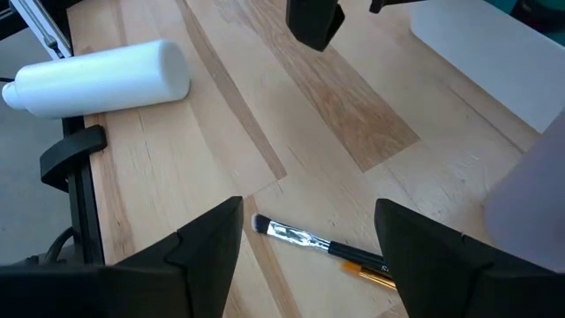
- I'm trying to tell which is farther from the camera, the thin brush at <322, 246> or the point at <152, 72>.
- the point at <152, 72>
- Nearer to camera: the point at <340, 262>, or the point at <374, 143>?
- the point at <340, 262>
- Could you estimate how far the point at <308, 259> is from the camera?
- 172 mm
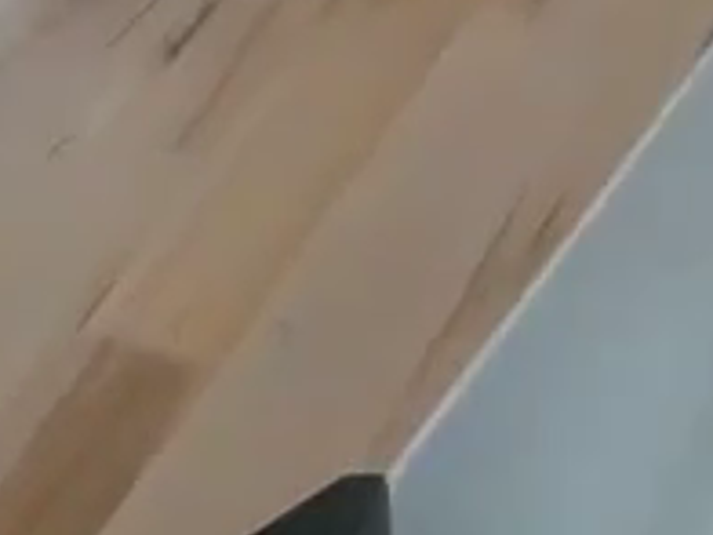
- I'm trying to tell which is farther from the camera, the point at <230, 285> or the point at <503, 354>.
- the point at <230, 285>
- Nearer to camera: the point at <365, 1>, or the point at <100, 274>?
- the point at <100, 274>
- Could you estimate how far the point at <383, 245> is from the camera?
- 292 mm
